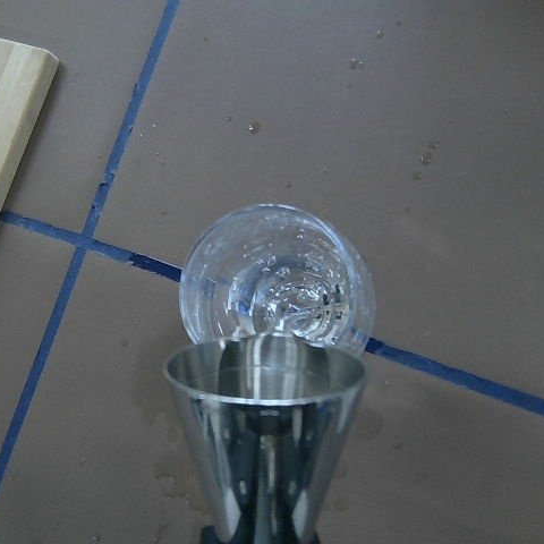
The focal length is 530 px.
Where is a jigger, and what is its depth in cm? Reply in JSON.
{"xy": [265, 401], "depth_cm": 15.1}
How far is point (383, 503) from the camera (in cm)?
34.5
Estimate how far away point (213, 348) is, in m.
0.20
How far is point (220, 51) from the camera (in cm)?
41.7
